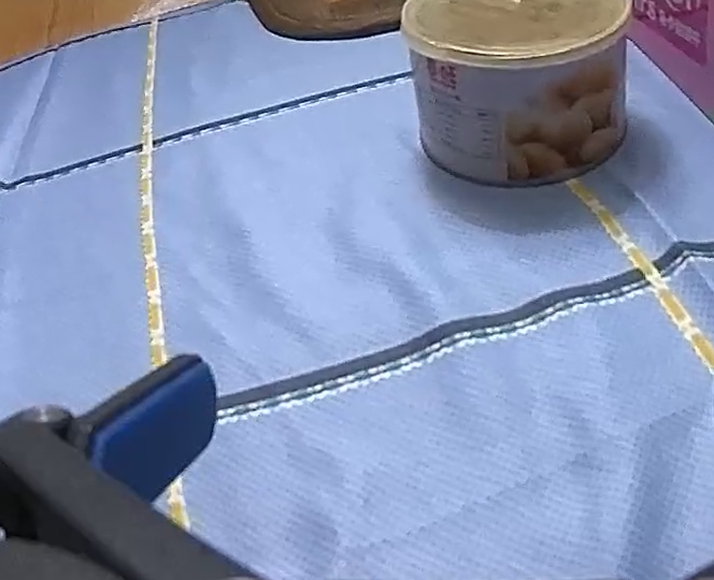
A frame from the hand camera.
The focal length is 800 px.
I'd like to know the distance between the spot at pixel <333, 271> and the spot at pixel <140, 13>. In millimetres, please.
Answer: 322 millimeters.
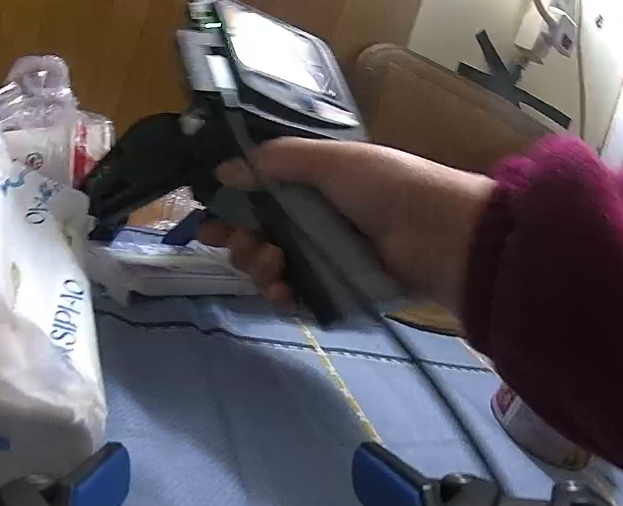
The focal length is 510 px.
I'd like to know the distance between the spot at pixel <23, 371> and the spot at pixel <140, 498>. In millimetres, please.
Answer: 64 millimeters.
